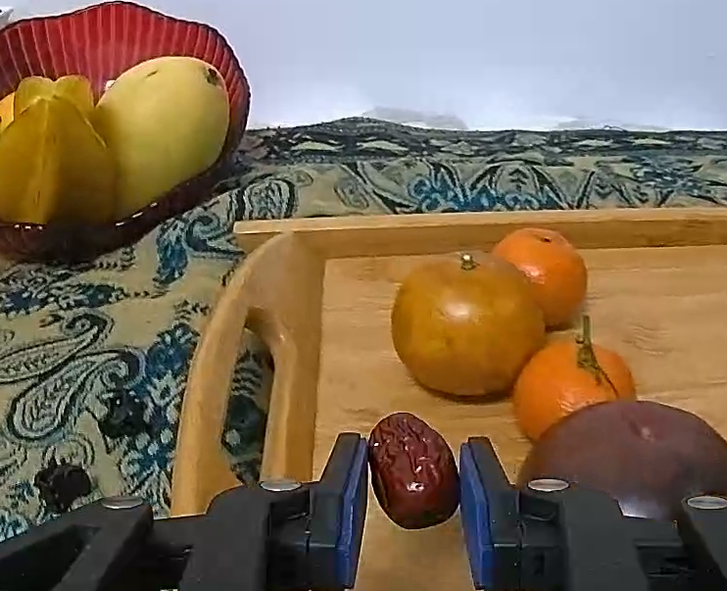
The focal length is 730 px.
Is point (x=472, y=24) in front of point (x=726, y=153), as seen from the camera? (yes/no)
no

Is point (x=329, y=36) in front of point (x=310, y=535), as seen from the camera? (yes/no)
no

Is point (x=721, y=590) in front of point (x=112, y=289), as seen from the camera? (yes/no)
yes

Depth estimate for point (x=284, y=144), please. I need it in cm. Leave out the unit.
53.6

